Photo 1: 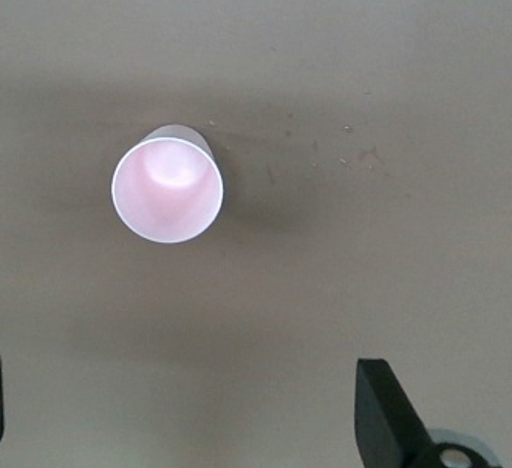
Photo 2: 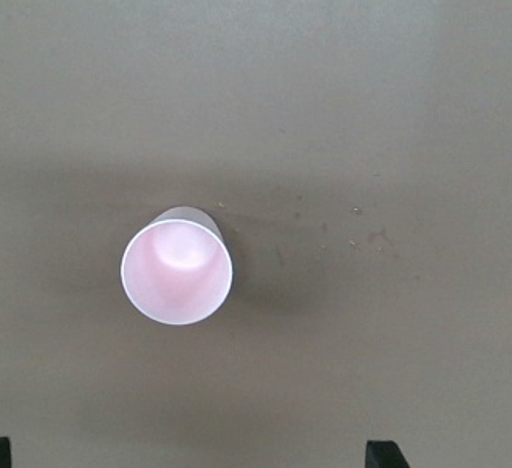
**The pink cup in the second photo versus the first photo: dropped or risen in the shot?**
Dropped.

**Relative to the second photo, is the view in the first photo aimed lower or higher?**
Lower.

